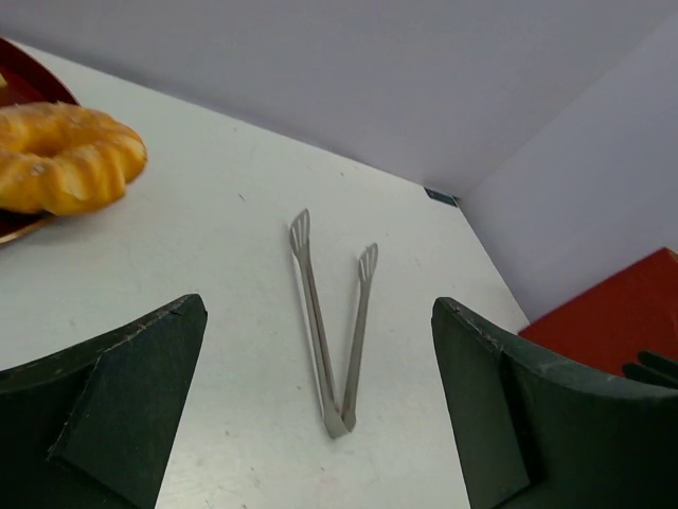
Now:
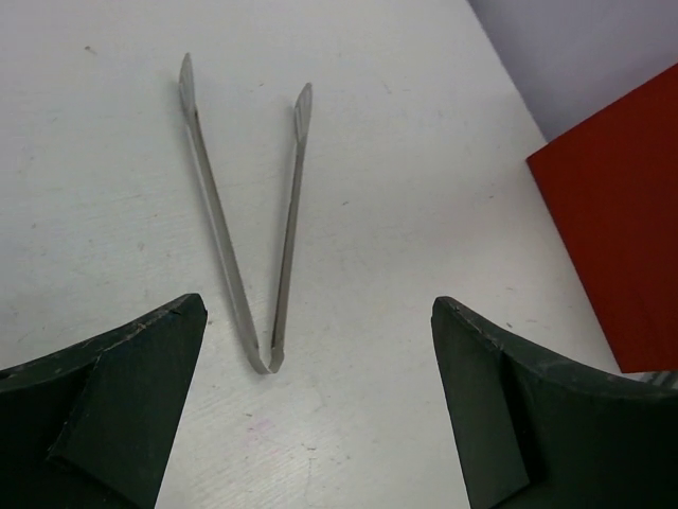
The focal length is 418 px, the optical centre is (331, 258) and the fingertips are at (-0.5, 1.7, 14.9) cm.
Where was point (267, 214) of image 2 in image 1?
[341, 321]
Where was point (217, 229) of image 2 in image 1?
[309, 320]
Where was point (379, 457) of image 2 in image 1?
out of view
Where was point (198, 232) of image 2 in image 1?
[295, 323]
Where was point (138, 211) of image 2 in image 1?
[259, 298]
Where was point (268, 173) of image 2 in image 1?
[342, 295]
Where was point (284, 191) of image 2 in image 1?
[352, 309]
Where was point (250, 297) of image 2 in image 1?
[331, 360]
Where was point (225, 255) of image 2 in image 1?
[314, 336]
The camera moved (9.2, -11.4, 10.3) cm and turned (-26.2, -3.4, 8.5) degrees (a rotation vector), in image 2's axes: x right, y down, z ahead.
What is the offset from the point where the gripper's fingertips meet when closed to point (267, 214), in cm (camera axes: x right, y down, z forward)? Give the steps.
Same point in image 1: (341, 321)
Lens distortion: small
With the camera's turn undone = (341, 321) rotated by (26.2, 3.4, -8.5) degrees = (362, 121)
Disparity in x = 362 − 267 = 95 px
Pixels from centre = 362 − 331 = 31 px
Depth = (focal length × move right − pixels from centre × move ahead) ÷ disparity = (418 × 9.2 − 31 × 10.3) ÷ 95 = (3845.6 − 319.3) ÷ 95 = 3526.3 ÷ 95 = 37.1 cm
Right of the camera = (x − centre x) × depth ÷ focal length = (267 − 331) × 37.1 ÷ 418 = -5.7 cm
Down from the camera = (y − centre y) × depth ÷ focal length = (214 − 258) × 37.1 ÷ 418 = -3.9 cm
Offset = (right, down, depth) − fingertips = (-5.7, -3.9, 37.1) − (-0.5, 1.7, 14.9) = (-5.2, -5.6, 22.2) cm
Between the fingers? no
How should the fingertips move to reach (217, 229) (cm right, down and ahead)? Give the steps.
Same point in image 1: (309, 320)
Lens distortion: small
With the camera's turn undone = (309, 320) rotated by (26.2, 3.4, -8.5) degrees = (329, 126)
Disparity in x = 329 − 217 = 112 px
Pixels from centre = 329 − 331 = -2 px
Depth = (focal length × move right − pixels from centre × move ahead) ÷ disparity = (418 × 9.2 − (-2) × 10.3) ÷ 112 = (3845.6 − (-20.6)) ÷ 112 = 3866.2 ÷ 112 = 34.5 cm
Right of the camera = (x − centre x) × depth ÷ focal length = (217 − 331) × 34.5 ÷ 418 = -9.4 cm
Down from the camera = (y − centre y) × depth ÷ focal length = (229 − 258) × 34.5 ÷ 418 = -2.4 cm
Offset = (right, down, depth) − fingertips = (-9.4, -2.4, 34.5) − (-0.5, 1.7, 14.9) = (-8.9, -4.1, 19.6) cm
Between the fingers? no
